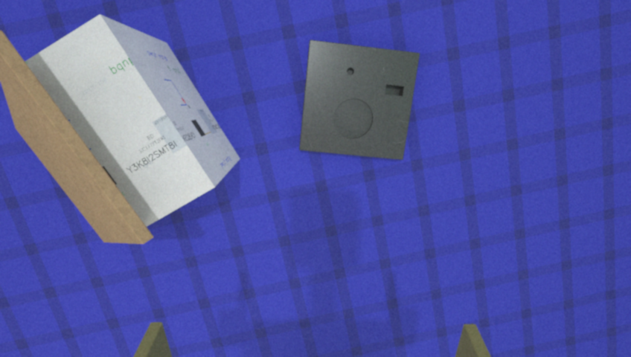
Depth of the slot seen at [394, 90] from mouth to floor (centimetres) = 1.1
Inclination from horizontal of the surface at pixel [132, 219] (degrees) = 38
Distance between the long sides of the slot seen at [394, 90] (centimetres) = 0.7
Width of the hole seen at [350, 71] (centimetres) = 0.6
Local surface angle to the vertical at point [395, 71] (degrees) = 90
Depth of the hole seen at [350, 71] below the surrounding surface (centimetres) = 0.9
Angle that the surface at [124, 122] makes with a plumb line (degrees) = 90
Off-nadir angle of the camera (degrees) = 13
